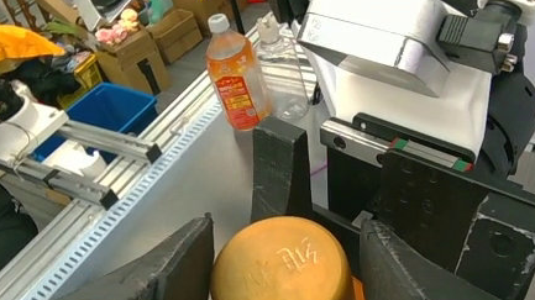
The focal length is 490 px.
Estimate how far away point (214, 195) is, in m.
0.781
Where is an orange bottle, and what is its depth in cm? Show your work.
Position in the image: (235, 72)
Edge pixels: (211, 80), (257, 62)
Apparent span = √((257 − 211)² + (80 − 62)²) = 49 px
True span ≈ 8.1 cm
Depth = focal length × true span ÷ apparent span = 490 × 8.1 ÷ 49 = 81.0 cm
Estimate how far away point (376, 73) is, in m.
0.160
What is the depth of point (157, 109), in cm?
245.6
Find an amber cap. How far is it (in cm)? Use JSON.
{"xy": [282, 275], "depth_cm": 13.3}
